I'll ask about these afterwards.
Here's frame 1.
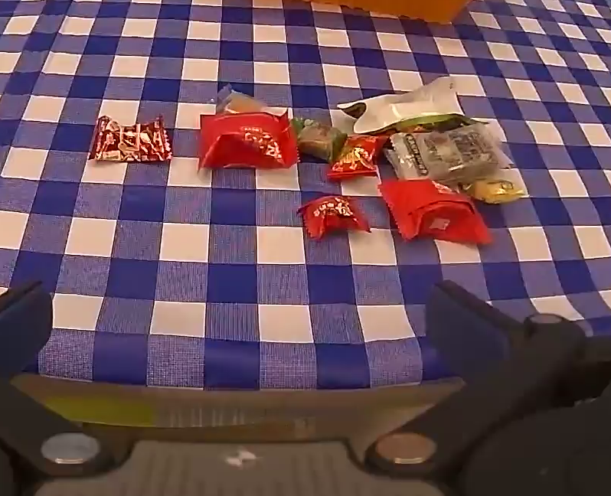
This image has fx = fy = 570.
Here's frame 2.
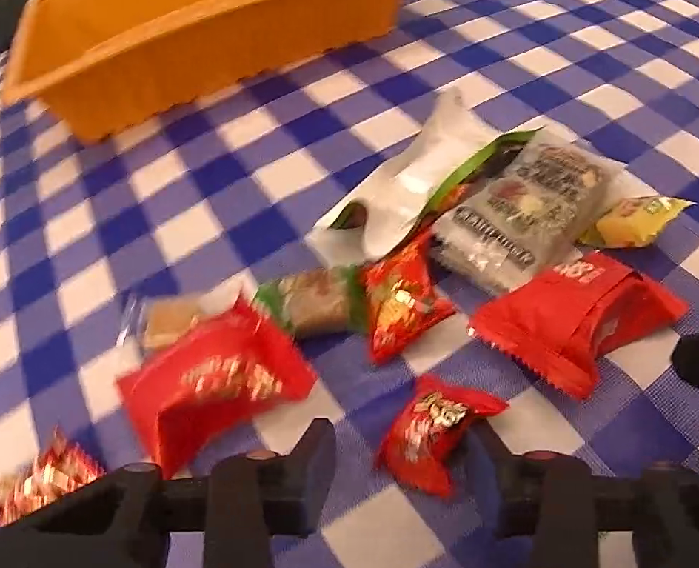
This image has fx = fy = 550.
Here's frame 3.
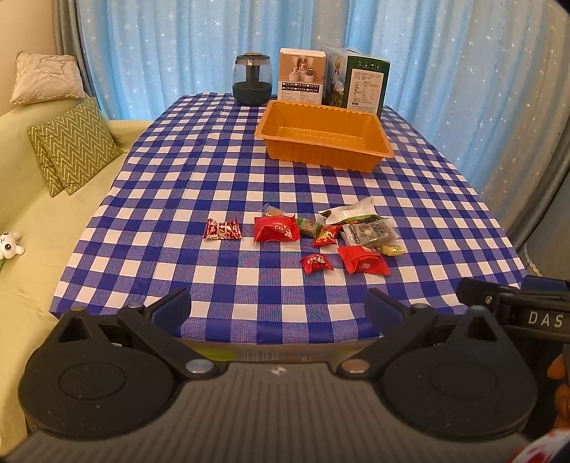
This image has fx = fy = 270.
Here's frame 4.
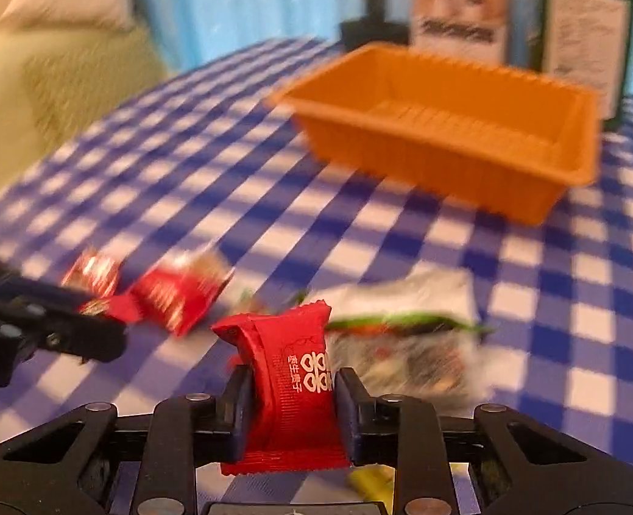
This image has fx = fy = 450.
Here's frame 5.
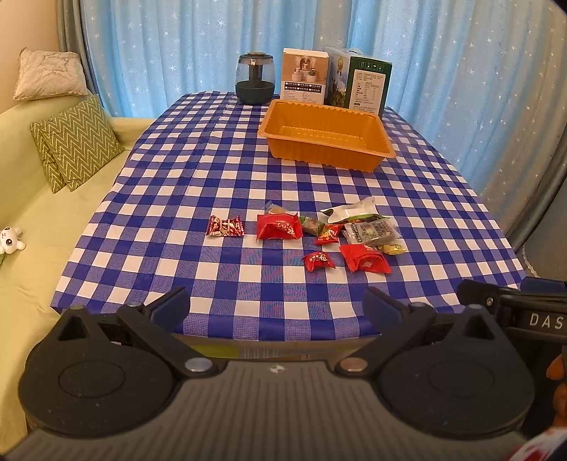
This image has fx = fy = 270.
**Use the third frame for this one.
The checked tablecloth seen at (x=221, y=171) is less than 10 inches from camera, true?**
no

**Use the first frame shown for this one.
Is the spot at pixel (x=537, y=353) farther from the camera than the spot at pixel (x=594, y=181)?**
no

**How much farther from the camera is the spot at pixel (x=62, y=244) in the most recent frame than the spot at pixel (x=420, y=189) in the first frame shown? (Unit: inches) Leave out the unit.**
15.3

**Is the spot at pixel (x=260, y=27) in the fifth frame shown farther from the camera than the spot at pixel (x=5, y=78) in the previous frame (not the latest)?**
no

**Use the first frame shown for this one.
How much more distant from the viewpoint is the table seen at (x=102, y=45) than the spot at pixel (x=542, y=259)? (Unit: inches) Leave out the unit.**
2.6

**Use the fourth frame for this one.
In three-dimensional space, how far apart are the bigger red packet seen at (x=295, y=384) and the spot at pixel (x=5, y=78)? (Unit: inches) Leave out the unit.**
55.6

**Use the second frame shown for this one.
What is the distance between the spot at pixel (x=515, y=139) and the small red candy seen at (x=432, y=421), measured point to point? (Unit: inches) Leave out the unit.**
5.3

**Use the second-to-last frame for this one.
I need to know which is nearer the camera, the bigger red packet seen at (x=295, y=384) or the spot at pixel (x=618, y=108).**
bigger red packet seen at (x=295, y=384)

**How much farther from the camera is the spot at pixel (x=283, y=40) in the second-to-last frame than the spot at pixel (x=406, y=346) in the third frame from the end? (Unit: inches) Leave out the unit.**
30.7

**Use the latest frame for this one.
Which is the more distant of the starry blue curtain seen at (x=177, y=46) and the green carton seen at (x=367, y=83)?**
starry blue curtain

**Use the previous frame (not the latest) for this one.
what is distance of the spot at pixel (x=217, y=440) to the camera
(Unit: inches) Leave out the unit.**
3.4

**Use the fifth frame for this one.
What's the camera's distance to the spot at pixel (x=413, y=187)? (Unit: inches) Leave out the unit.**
19.6

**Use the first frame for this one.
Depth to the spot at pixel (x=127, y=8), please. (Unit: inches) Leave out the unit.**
18.1

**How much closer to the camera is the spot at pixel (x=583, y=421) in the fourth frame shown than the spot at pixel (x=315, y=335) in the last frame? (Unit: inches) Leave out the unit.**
2.9

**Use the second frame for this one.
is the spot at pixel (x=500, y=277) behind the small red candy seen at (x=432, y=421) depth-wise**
yes

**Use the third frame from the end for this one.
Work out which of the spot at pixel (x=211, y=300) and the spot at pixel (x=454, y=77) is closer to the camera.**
spot at pixel (x=211, y=300)

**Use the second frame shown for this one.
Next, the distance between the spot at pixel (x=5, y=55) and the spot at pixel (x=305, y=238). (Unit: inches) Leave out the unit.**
19.6

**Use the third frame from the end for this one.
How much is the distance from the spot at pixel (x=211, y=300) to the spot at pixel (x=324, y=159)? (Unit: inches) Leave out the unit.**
13.7

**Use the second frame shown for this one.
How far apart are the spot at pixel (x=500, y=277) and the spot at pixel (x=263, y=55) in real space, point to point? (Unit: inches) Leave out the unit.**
8.5

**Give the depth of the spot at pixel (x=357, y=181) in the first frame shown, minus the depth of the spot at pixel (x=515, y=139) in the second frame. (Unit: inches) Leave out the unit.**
5.9

